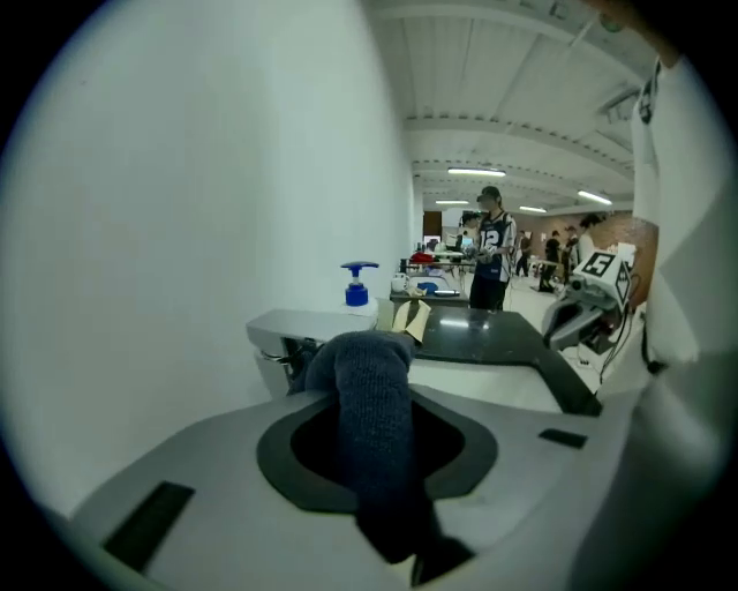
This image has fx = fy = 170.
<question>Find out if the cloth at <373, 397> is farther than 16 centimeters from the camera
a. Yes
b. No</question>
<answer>b</answer>
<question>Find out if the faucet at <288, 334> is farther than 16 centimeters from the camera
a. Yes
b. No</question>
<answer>b</answer>
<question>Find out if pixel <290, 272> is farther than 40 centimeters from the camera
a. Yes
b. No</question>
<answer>b</answer>
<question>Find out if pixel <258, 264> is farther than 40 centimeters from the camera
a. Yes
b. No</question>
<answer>b</answer>
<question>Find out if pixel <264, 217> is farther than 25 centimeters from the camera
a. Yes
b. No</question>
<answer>b</answer>
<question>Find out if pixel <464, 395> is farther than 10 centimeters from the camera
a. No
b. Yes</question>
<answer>b</answer>
